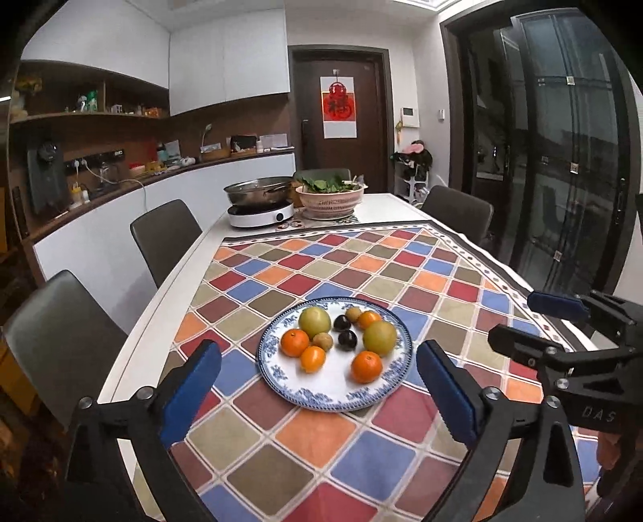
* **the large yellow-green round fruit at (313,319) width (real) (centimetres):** 4.5
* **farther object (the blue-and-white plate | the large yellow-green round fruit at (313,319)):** large yellow-green round fruit
